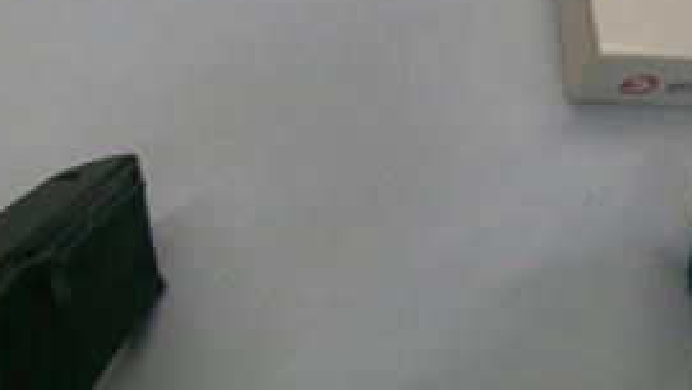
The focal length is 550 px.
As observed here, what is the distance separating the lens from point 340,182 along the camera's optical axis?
102 mm

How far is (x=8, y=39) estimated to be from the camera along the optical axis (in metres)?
0.118

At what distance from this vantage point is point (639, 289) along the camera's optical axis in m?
0.092

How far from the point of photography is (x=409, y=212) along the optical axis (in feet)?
0.326

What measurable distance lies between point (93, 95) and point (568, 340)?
0.327ft

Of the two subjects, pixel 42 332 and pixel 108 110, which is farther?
pixel 108 110

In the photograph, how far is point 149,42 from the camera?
11.6 centimetres

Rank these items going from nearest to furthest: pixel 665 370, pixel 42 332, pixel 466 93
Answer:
pixel 42 332 → pixel 665 370 → pixel 466 93

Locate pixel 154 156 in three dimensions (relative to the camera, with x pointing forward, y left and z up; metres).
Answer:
(0.106, 0.036, 0.007)

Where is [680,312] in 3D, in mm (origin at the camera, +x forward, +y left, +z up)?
(90, -57, -20)

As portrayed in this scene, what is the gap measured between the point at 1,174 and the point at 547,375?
0.340 feet

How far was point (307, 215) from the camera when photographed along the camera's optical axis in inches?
3.94

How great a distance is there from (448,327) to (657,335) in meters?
0.035

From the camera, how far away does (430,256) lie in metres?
0.096

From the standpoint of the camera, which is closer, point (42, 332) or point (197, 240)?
point (42, 332)

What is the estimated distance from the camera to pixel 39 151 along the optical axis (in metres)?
0.108

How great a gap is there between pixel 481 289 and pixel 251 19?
7.2 centimetres

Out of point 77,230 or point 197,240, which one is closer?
point 77,230

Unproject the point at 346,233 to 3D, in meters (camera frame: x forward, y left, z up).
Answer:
(0.099, 0.000, -0.007)

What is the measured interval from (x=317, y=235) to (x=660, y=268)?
0.198ft

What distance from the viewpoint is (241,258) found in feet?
0.321

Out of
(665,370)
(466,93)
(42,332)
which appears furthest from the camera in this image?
(466,93)

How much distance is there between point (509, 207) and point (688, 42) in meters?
0.042
